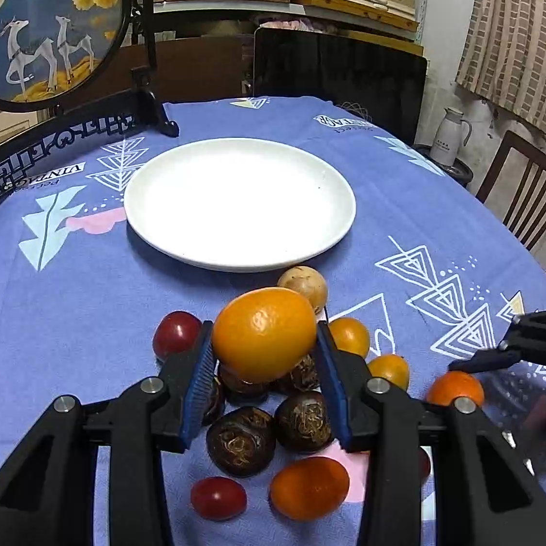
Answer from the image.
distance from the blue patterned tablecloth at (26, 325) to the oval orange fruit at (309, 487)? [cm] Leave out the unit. 26.4
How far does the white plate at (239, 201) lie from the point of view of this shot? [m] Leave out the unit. 0.346
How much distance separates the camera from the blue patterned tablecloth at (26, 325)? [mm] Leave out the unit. 205
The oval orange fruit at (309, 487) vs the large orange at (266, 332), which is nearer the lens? large orange
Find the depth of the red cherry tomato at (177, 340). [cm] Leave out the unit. 18.6
